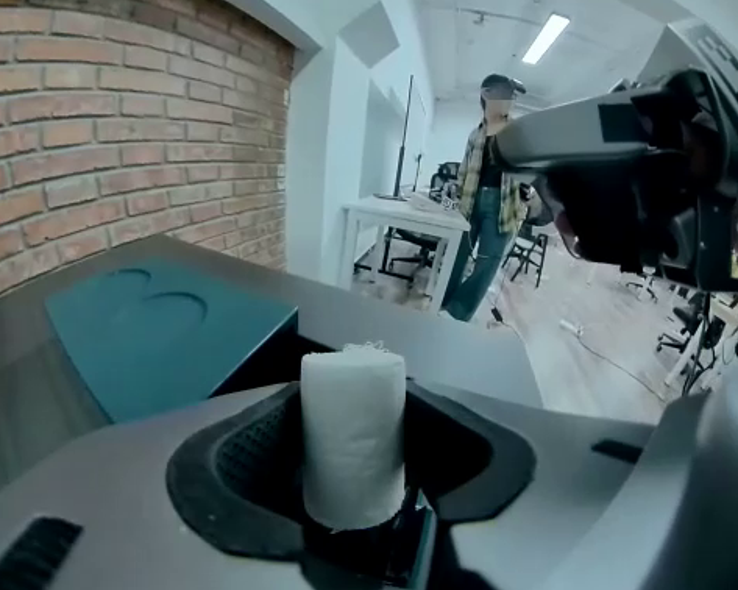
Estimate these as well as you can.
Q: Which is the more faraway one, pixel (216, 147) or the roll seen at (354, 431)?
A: pixel (216, 147)
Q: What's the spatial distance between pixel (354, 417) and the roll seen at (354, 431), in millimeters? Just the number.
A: 6
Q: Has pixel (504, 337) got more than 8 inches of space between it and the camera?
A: Yes
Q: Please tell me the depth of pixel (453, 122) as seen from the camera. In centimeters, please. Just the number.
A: 356.9
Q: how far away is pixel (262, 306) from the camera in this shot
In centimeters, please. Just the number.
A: 19.2
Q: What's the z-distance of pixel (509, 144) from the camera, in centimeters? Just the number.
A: 9.5
